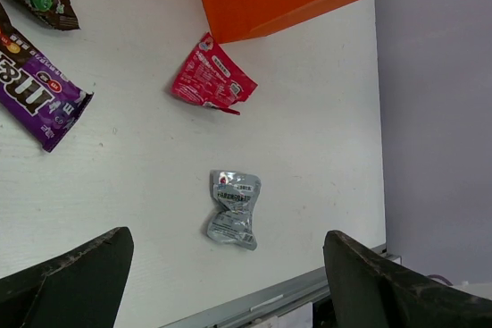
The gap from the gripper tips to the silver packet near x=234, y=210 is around 28 centimetres.
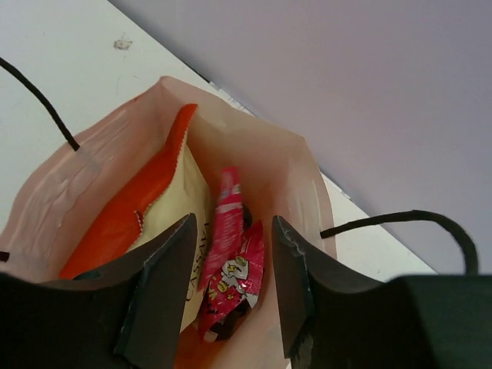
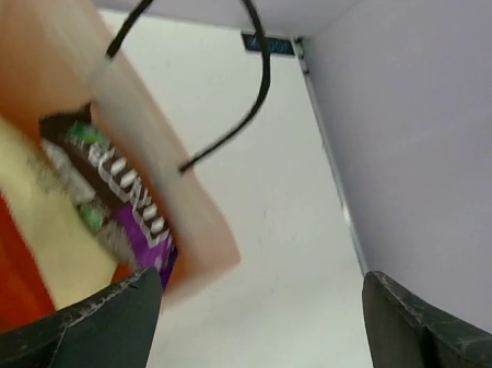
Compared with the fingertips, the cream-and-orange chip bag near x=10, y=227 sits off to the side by 13 centimetres left.
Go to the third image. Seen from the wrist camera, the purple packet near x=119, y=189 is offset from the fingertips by 9 centimetres left.
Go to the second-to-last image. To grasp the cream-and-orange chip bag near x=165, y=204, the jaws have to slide left.
